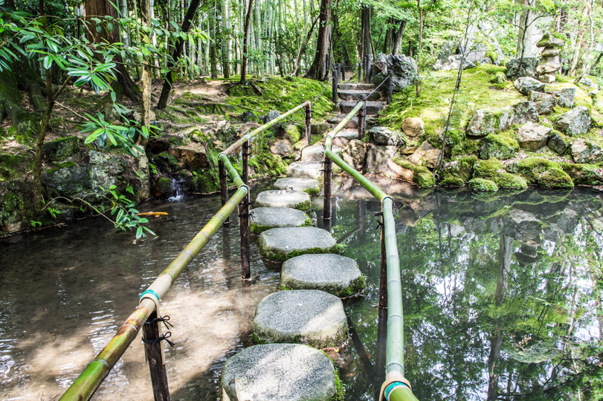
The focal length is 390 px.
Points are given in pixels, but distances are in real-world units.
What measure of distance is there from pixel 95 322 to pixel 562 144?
8068 millimetres

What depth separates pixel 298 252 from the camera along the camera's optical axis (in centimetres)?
371

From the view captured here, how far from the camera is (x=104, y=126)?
2.24 meters

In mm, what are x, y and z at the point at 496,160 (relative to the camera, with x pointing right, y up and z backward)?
(3668, 766, -7268)

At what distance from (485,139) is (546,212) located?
6.40 ft

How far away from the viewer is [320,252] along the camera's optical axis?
3.69 m

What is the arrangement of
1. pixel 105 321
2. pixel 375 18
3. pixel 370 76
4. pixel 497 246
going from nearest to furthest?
pixel 105 321 < pixel 497 246 < pixel 370 76 < pixel 375 18

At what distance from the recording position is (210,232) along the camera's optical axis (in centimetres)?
227

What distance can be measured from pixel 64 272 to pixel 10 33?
88.3 inches

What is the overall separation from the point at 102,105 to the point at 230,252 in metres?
4.43

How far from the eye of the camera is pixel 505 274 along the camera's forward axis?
411cm

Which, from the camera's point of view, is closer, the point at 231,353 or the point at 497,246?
the point at 231,353

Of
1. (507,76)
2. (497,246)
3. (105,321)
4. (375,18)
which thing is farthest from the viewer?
(375,18)

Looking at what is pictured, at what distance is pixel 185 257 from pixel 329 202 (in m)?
3.08

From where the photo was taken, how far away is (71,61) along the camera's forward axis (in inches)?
88.2

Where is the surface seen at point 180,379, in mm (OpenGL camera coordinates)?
(-747, -1100, -2392)

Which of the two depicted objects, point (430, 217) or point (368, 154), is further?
point (368, 154)

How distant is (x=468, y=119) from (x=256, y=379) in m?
7.02

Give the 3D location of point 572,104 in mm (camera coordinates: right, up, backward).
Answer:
(5377, 1916, -7654)

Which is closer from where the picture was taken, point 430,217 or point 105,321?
point 105,321

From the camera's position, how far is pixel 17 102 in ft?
19.0

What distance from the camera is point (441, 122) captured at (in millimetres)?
7566

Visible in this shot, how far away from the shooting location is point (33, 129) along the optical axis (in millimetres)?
5593
